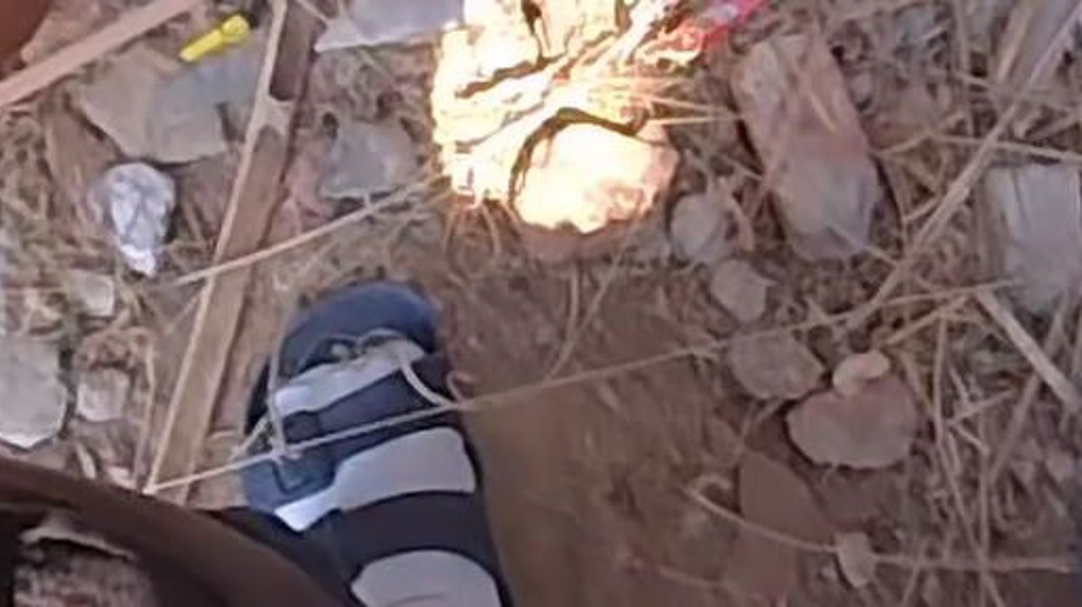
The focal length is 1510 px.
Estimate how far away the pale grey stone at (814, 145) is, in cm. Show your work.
Edges: (769, 34), (850, 259)
Real span ≈ 11.8 cm
Span in pixels = √((850 − 769)² + (259 − 34)²) = 239 px
Distance from the camera = focal length × real span / span in pixels = 1510 × 11.8 / 239 = 74.6 cm
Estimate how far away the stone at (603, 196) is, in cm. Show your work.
Edges: (511, 186), (670, 186)
Real span ≈ 8.0 cm
Span in pixels = 670 − 511 = 159 px
Distance from the camera = focal length × real span / span in pixels = 1510 × 8.0 / 159 = 76.0 cm
